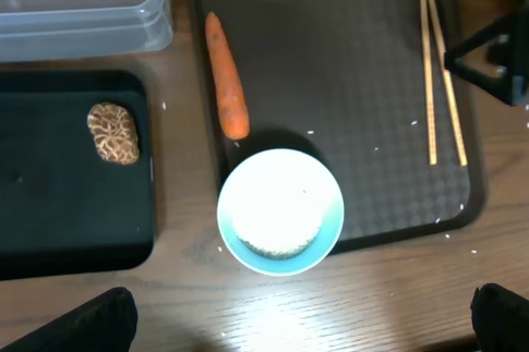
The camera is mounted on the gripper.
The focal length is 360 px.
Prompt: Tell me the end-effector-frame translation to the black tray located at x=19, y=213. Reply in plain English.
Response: The fingertips will meet the black tray located at x=19, y=213 after a gripper-frame move of 28.0 centimeters left, 10.9 centimeters down and 22.2 centimeters forward.

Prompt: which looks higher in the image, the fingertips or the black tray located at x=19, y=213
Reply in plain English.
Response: In the image, the black tray located at x=19, y=213 appears higher than the fingertips.

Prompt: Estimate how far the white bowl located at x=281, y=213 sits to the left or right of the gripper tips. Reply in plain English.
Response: The left/right gap between the gripper fingers and the white bowl measures 2.4 centimeters left.

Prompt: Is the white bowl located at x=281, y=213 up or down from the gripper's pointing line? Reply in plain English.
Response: For pointing at the white bowl located at x=281, y=213, the required vertical shift in the gripper's own frame is down.

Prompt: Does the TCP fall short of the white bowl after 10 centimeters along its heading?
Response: Yep

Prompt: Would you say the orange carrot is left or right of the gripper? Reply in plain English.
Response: With respect to the fingers, the orange carrot is located on the left.

